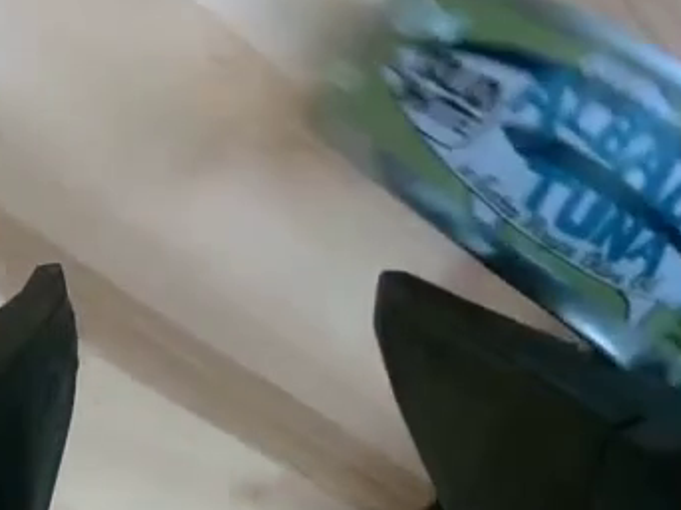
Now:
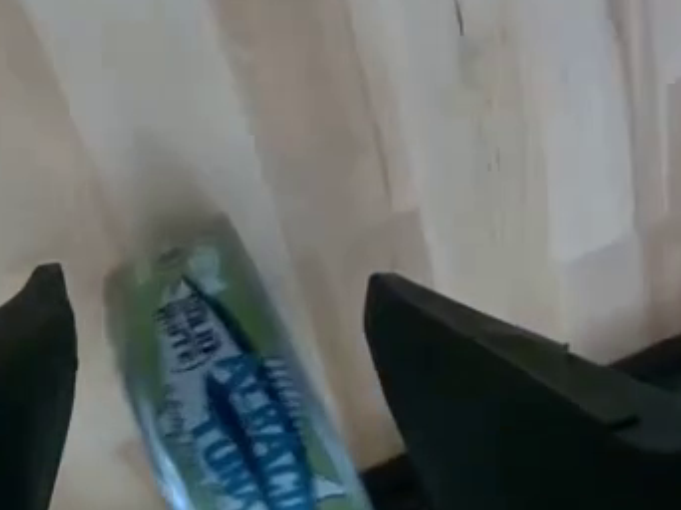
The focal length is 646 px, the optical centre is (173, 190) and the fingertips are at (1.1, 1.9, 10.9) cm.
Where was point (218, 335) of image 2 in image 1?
[488, 75]
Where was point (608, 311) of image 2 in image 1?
out of view
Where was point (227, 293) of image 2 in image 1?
[473, 25]
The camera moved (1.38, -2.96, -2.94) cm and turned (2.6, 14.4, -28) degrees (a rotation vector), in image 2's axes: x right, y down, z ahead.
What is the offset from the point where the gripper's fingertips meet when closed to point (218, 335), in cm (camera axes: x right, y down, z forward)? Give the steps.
Match in image 1: (488, 75)
Lens distortion: small
Without the rotation = (488, 75) rotated by (-2.6, -14.4, 28) degrees = (319, 223)
Parallax in y = 223 - 335 = -112 px
Pixels from centre = 223 - 190 = 33 px
Depth = (focal length * move down - pixels from centre * move ahead) / parallax = (646 * (-2.96) - 33 * (-2.94)) / (-112) = (-1912.16 - (-97.02)) / (-112) = -1815.14 / (-112) = 16.2 cm
Right of the camera = (x - centre x) * depth / focal length = (218 - 173) * 16.2 / 646 = 1.1 cm
Down from the camera = (y - centre y) * depth / focal length = (335 - 190) * 16.2 / 646 = 3.6 cm
From the fingertips = (right, down, depth) - fingertips = (1.1, 3.6, 16.2) - (1.1, 1.9, 10.9) = (0.0, 1.7, 5.3) cm
Between the fingers? no
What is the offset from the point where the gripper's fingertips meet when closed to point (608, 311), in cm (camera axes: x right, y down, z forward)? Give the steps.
Match in image 1: out of view, so can't triangulate
Estimated depth ~ 23.6 cm
Right of the camera ~ 16.1 cm
Down from the camera ~ 4.5 cm
From the fingertips = (right, down, depth) - fingertips = (16.1, 4.5, 23.6) - (1.1, 1.9, 10.9) = (15.0, 2.6, 12.7) cm
Between the fingers? no
